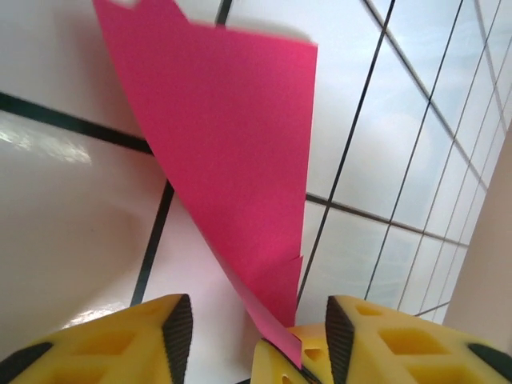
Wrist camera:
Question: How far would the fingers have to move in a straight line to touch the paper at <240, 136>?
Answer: 0.059 meters

